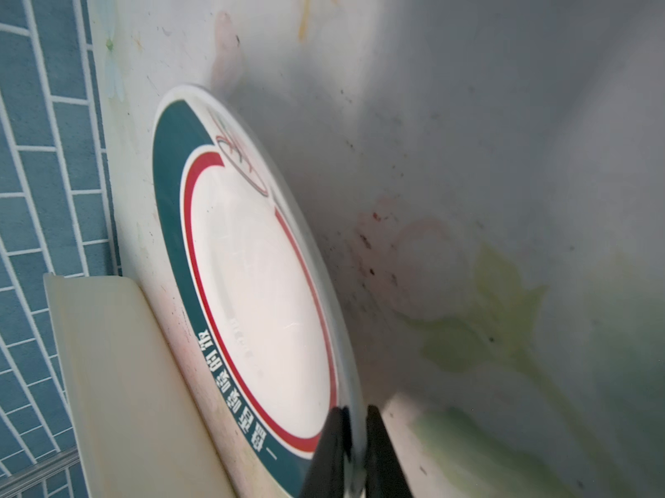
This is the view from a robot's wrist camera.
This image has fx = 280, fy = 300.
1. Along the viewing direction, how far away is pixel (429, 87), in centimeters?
7
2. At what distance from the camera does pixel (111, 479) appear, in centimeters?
24
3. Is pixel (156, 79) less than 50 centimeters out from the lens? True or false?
True
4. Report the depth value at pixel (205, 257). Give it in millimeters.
185
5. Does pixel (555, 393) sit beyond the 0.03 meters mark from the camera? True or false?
True
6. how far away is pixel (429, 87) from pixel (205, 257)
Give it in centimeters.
16
